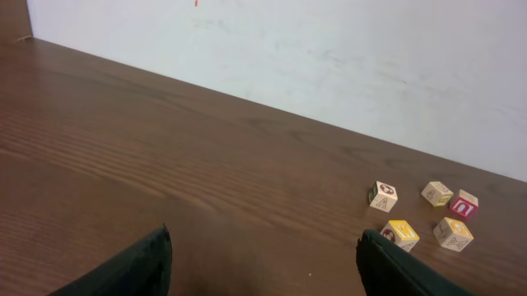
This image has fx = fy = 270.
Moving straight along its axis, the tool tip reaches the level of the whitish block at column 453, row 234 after 19.8 cm.
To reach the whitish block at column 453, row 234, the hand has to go right.
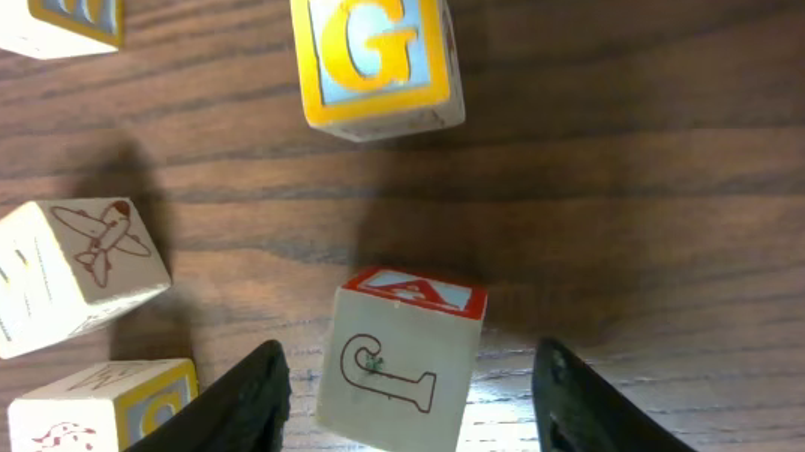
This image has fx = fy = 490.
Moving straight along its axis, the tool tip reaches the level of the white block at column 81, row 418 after 0.9 cm.
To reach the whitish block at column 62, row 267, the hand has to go left.
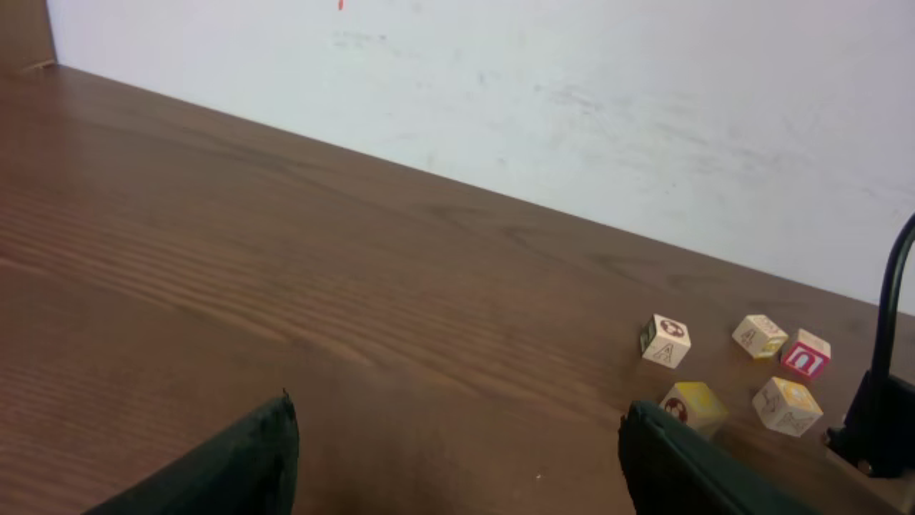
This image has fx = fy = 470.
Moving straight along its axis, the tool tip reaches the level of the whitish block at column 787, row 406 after 19.8 cm.
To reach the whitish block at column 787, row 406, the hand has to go right.
